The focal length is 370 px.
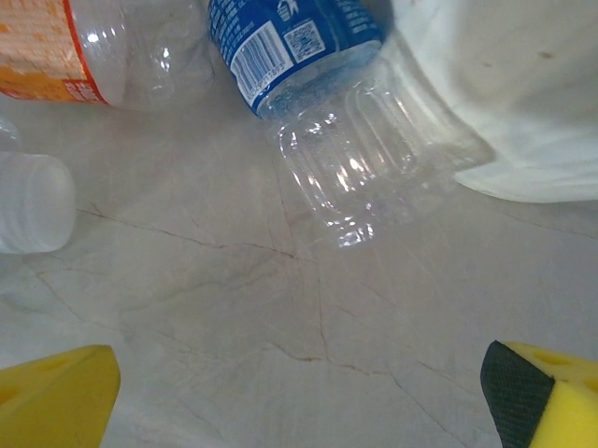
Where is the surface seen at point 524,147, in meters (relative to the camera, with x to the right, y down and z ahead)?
(0.086, -0.029, 0.136)

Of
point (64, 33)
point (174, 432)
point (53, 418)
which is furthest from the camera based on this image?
point (174, 432)

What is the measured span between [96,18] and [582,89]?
158 mm

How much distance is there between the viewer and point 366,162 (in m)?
0.179

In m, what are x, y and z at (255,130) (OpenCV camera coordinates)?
(-0.020, -0.049, 0.191)

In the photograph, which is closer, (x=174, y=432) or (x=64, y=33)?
(x=64, y=33)

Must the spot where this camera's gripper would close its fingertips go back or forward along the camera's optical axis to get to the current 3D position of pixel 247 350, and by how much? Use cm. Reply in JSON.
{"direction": "forward", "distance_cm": 9.2}

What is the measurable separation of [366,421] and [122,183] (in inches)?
6.87

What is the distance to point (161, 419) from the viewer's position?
0.177 metres

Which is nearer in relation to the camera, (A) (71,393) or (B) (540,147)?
(A) (71,393)

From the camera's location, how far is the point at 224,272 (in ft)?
0.607

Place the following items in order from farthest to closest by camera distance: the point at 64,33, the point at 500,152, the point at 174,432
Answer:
the point at 174,432 > the point at 500,152 > the point at 64,33

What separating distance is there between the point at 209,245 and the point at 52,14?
11.0cm

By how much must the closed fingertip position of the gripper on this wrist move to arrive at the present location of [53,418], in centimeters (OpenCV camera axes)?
(-4.8, 0.2, -2.3)

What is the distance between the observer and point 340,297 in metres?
0.193

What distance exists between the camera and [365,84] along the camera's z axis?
0.549 ft

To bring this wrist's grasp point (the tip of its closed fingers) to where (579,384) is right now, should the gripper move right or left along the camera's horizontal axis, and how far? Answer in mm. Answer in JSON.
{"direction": "right", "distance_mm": 52}

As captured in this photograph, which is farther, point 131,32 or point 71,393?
point 131,32

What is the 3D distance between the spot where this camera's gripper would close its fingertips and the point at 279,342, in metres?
0.098

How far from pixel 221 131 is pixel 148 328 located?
0.344 feet

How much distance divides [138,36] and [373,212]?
12.9cm

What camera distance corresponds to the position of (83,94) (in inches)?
5.84

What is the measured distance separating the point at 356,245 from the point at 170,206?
0.098 m

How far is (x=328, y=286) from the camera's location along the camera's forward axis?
0.630ft

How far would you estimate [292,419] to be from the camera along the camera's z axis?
7.33 inches

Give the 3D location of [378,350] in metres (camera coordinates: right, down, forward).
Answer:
(0.045, 0.067, 0.194)

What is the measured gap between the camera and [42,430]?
2.63 inches
